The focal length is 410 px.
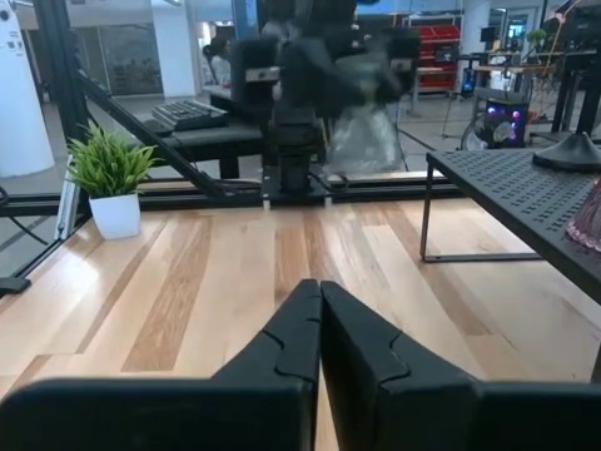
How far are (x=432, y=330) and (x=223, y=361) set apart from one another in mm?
195

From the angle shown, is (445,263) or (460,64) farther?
(460,64)

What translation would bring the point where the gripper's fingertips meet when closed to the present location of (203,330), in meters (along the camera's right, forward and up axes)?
(-0.100, 0.282, -0.083)

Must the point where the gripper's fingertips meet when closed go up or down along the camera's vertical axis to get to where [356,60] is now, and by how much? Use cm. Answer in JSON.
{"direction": "up", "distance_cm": 15.3}

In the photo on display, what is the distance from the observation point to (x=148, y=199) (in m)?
0.701

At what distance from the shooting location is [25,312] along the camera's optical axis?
1.379 ft

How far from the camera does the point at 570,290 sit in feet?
1.471

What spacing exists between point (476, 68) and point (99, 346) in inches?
178.05

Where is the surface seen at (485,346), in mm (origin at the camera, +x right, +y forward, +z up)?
(163, 366, -107)

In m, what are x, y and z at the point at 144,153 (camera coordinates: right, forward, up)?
(-0.231, 0.592, 0.106)

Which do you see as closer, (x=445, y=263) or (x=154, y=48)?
(x=445, y=263)

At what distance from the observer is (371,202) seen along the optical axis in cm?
70.9

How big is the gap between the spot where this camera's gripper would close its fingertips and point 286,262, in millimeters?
410

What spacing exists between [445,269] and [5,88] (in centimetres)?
381.4

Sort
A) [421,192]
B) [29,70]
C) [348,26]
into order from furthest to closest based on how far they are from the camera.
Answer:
[29,70] → [421,192] → [348,26]

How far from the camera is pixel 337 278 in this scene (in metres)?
0.479

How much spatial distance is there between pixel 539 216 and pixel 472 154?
177 mm

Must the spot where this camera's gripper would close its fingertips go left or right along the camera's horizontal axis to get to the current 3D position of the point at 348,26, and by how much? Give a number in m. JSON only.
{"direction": "right", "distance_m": 0.037}

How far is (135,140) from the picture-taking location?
0.646 metres

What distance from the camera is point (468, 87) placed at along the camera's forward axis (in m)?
4.236

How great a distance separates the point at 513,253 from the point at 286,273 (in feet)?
0.955

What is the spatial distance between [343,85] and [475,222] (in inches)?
15.18

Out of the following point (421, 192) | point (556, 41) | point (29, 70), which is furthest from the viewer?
point (556, 41)

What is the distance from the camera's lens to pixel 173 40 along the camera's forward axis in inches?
148.09

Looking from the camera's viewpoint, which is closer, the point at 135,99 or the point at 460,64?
the point at 135,99

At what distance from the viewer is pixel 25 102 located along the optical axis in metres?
3.201

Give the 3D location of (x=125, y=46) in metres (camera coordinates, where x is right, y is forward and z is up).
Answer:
(-1.639, 3.732, 1.670)
